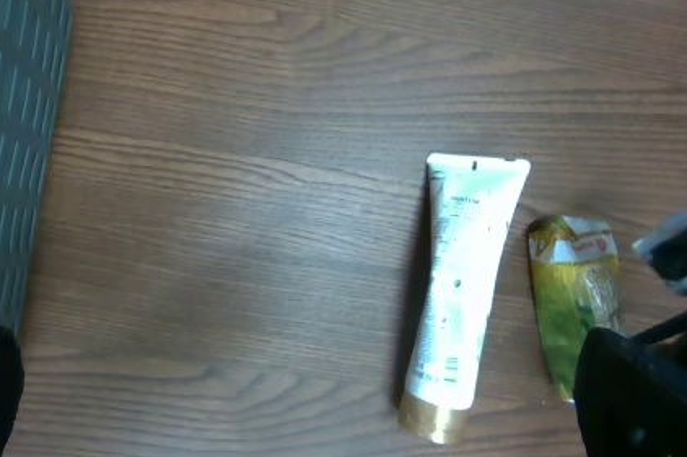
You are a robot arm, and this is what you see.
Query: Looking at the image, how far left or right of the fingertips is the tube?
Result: Approximately 13.9 centimeters right.
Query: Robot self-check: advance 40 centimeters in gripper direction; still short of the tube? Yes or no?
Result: No.
